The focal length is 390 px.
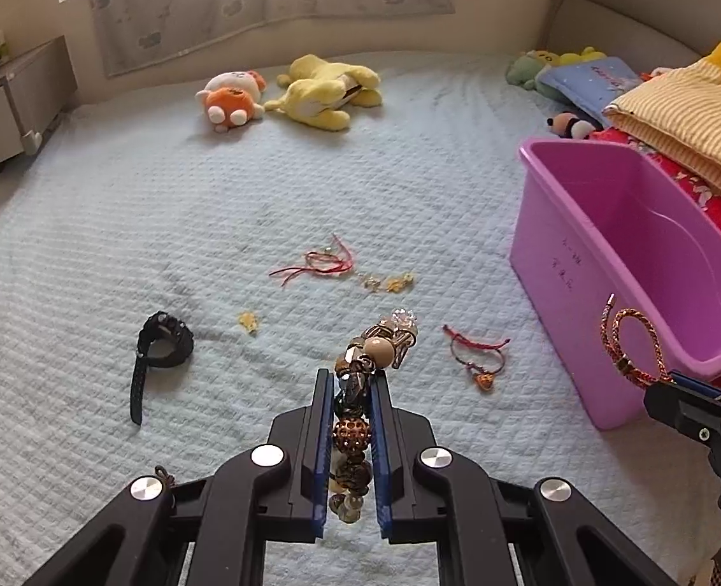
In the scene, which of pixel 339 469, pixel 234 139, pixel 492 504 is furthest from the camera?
pixel 234 139

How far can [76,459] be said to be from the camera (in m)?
0.324

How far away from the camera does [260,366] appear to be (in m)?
0.423

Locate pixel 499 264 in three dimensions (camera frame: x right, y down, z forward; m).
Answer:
(0.206, -0.041, 0.553)

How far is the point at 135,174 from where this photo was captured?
2.166ft

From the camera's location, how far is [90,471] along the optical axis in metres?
0.319

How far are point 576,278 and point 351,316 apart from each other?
0.269 m

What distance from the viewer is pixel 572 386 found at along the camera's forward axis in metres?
0.422

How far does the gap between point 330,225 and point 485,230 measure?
0.246 meters

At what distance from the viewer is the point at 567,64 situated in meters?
0.954

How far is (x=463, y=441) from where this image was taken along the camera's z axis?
1.232 feet

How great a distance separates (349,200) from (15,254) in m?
0.632

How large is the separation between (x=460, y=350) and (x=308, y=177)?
1.306ft

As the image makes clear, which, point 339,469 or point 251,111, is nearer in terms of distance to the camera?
point 339,469

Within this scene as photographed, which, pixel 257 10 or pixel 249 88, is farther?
pixel 257 10

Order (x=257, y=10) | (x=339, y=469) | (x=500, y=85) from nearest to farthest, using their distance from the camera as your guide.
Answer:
(x=339, y=469) → (x=257, y=10) → (x=500, y=85)

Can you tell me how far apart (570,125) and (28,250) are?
1215 millimetres

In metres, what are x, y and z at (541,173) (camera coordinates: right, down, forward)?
(0.206, -0.134, 0.397)

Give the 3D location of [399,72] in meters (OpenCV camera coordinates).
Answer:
(0.121, -0.661, 1.039)

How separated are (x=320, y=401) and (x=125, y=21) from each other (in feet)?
4.199

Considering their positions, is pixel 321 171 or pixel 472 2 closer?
pixel 321 171

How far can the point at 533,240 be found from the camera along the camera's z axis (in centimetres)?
47.0

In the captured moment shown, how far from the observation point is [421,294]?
50.7 cm
